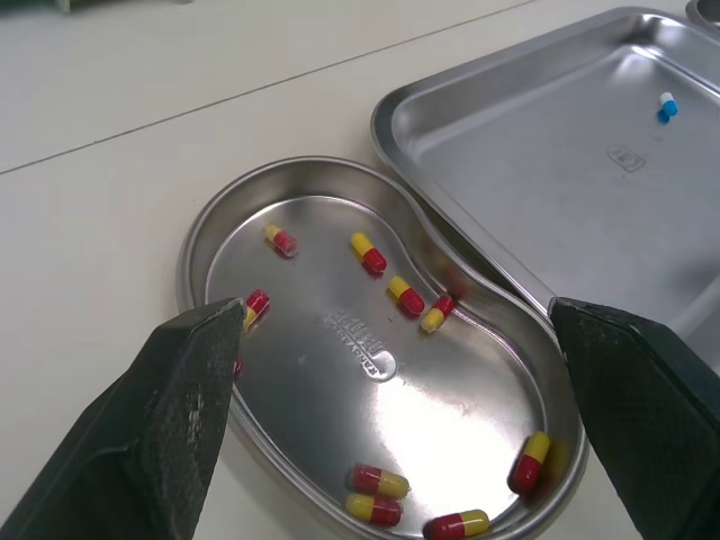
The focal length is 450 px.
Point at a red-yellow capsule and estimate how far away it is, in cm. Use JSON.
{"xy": [406, 297], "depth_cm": 20.2}
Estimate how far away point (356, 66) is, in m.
0.305
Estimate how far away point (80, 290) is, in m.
0.189
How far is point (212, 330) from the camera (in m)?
0.082
